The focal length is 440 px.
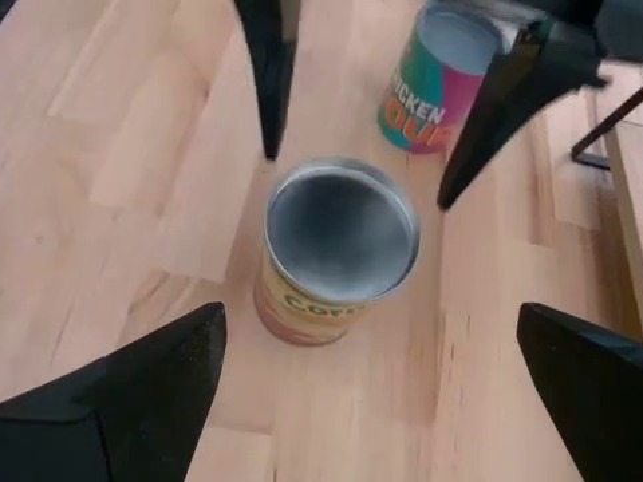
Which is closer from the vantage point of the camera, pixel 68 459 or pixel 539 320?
pixel 68 459

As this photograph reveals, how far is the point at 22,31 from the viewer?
1.033 ft

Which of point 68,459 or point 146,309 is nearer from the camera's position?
point 68,459

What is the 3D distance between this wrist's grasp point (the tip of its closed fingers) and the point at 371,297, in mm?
67

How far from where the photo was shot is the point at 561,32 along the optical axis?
0.481ft

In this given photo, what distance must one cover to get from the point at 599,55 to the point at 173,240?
235mm

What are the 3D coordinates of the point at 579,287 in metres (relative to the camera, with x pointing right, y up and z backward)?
(0.191, -0.034, -0.312)

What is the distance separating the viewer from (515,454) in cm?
25.7

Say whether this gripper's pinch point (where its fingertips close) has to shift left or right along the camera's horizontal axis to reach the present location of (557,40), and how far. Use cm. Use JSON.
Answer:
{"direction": "right", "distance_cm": 6.7}

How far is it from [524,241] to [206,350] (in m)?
0.29

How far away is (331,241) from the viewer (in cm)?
18.2

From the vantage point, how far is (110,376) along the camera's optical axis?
0.224ft

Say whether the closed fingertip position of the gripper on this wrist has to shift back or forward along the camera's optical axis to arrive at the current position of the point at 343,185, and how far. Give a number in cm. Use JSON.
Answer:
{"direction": "forward", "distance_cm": 8.0}

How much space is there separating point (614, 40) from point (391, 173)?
0.19 metres

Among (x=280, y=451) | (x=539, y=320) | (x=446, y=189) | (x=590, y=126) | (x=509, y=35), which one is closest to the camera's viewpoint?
(x=539, y=320)

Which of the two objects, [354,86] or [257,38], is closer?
[257,38]

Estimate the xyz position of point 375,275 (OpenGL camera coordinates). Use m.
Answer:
(0.023, -0.014, -0.179)

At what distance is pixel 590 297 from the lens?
31.1 centimetres

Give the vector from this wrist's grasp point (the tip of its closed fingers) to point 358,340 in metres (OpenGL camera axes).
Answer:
(0.008, -0.042, -0.159)

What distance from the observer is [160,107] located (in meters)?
0.31

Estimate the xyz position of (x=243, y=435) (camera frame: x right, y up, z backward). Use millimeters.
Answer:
(-42, -106, -236)

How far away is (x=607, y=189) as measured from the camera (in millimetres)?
356

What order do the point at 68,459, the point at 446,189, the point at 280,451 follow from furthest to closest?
the point at 280,451
the point at 446,189
the point at 68,459

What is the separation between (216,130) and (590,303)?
298 mm

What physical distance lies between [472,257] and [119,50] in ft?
0.98

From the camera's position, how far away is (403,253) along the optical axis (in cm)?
18.2
